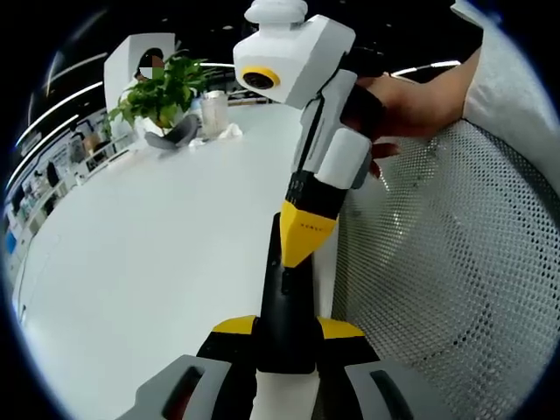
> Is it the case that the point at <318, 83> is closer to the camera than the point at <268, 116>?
Yes
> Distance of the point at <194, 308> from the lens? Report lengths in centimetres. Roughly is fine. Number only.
12
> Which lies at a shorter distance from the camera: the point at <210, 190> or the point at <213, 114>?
point at <210, 190>
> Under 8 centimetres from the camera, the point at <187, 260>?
No
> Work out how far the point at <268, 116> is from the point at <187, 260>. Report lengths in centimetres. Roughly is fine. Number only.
71
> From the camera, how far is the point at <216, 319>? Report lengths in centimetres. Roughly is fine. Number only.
12
